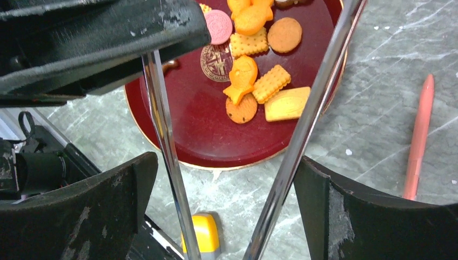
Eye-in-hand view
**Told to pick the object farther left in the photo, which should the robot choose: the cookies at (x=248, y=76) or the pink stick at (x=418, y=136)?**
the cookies

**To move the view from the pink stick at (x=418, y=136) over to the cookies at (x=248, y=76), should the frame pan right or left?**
left

